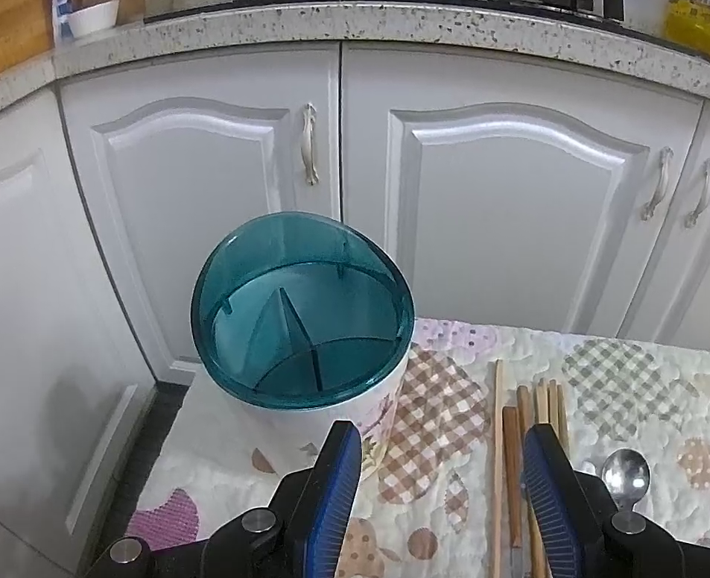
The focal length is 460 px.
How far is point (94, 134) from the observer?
0.588 m

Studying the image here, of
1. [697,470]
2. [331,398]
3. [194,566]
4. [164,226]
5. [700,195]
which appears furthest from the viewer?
[164,226]

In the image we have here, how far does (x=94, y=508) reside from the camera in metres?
0.691

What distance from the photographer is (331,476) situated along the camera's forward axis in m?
0.094

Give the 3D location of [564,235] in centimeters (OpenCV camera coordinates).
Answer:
(27.7, -7.6, 56.8)

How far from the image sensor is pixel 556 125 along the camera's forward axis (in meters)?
0.480

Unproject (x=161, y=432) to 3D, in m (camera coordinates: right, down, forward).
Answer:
(-0.421, 0.287, 0.880)

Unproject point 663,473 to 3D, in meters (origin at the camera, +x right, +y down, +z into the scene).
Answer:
(0.224, 0.136, 0.263)

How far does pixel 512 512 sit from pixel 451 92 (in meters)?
0.434

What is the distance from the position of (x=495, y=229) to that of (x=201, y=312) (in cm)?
44.6

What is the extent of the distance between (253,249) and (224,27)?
34.2cm

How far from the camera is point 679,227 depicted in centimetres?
51.5

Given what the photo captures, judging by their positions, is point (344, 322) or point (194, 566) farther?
point (344, 322)

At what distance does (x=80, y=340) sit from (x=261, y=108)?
496mm

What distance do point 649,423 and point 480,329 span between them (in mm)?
170

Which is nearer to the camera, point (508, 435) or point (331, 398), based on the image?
point (331, 398)

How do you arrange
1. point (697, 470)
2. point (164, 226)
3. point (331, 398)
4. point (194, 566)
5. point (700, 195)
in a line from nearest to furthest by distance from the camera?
1. point (194, 566)
2. point (331, 398)
3. point (697, 470)
4. point (700, 195)
5. point (164, 226)

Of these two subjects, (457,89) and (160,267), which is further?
(160,267)

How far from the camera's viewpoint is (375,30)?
43.4 cm

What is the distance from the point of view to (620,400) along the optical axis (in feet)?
1.050

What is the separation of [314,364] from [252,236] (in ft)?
0.280

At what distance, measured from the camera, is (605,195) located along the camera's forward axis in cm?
51.6

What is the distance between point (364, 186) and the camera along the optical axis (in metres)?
0.584
